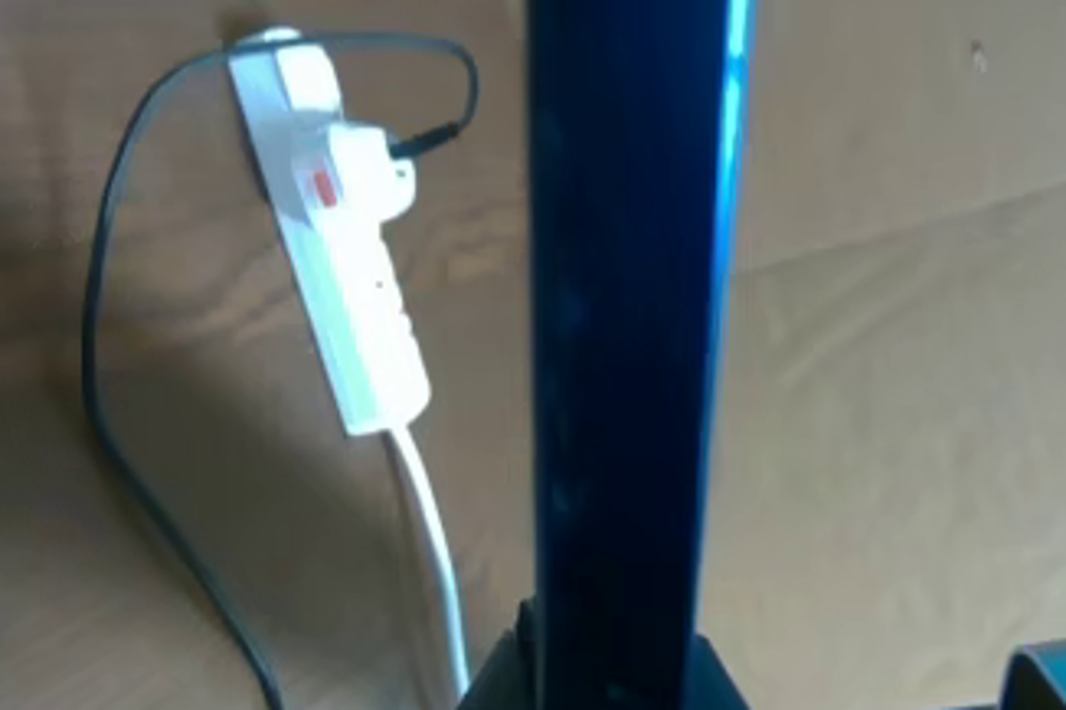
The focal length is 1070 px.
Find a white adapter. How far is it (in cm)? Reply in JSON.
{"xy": [338, 184], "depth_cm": 50.6}
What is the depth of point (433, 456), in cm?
63.1
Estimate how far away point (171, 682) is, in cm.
39.6
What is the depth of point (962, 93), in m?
0.83
